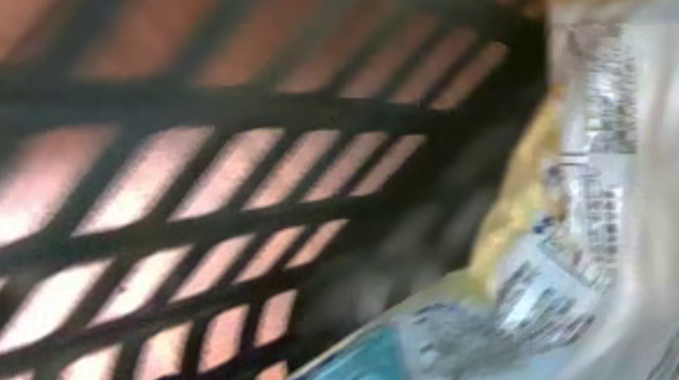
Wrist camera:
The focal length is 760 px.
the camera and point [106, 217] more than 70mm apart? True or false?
True.

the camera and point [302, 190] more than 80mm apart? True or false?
True.

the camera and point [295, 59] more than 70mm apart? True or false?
True.

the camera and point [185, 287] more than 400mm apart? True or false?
False.

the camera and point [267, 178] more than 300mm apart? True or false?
False.

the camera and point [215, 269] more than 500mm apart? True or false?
False.

